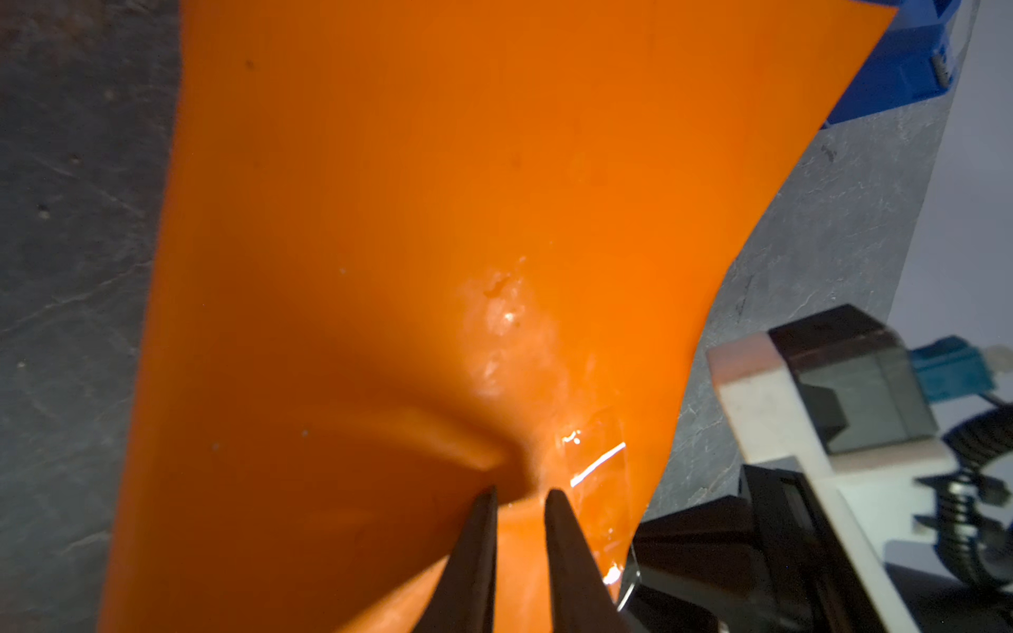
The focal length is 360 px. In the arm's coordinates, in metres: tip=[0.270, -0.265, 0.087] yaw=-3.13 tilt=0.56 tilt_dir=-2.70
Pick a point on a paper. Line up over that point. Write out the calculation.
Paper: at (438, 191)
Where the gripper would land: (505, 511)
Error right in the picture: about -0.018 m
Error up in the picture: about 0.076 m
Picture right, in the arm's axes = (cos(yaw), sin(yaw)) = (cos(-3.13), sin(-3.13)) = (-1.000, -0.012)
Picture up, in the arm's axes = (-sin(yaw), cos(yaw)) = (0.012, -1.000)
Move = error right * picture right + error up * picture up = -0.018 * (-1.000, -0.012) + 0.076 * (0.012, -1.000) = (0.019, -0.076) m
New position = tip + move = (0.270, -0.265) + (0.019, -0.076) = (0.289, -0.341) m
Distance to move = sqrt(0.019^2 + (-0.076)^2) = 0.078 m
Already lined up (within 0.02 m)? 0.078 >= 0.02, so no
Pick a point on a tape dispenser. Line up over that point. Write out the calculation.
Tape dispenser: at (898, 59)
Where the gripper would land: (505, 511)
Error right in the picture: about 0.257 m
Error up in the picture: about 0.152 m
Picture right, in the arm's axes = (cos(yaw), sin(yaw)) = (cos(-3.13), sin(-3.13)) = (-1.000, -0.012)
Picture up, in the arm's axes = (-sin(yaw), cos(yaw)) = (0.012, -1.000)
Move = error right * picture right + error up * picture up = 0.257 * (-1.000, -0.012) + 0.152 * (0.012, -1.000) = (-0.255, -0.155) m
New position = tip + move = (0.270, -0.265) + (-0.255, -0.155) = (0.015, -0.420) m
Distance to move = sqrt((-0.255)^2 + (-0.155)^2) = 0.298 m
Already lined up (within 0.02 m)? 0.298 >= 0.02, so no
